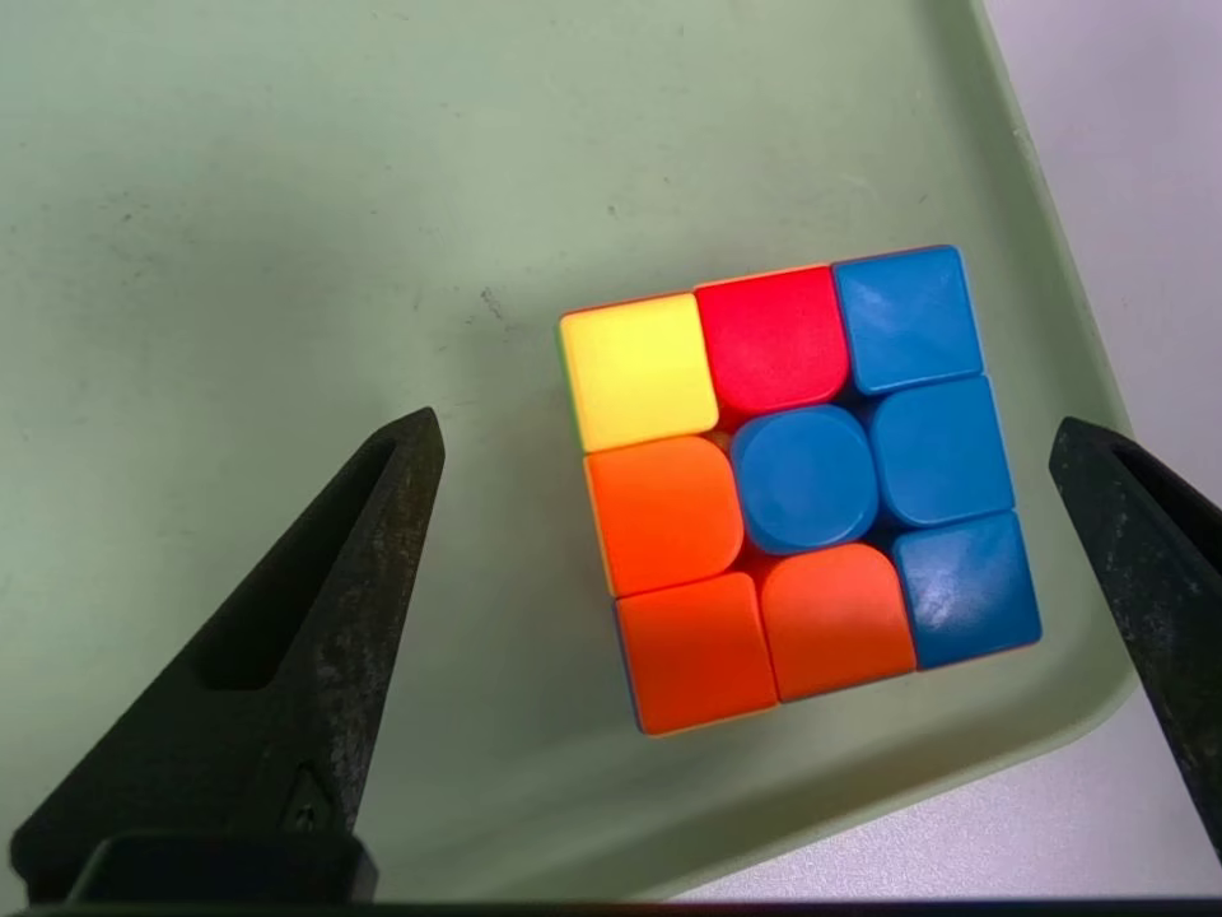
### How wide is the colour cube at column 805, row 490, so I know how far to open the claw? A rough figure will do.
55 mm.

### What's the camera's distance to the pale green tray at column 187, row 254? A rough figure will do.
155 mm.

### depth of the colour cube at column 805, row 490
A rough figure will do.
107 mm.

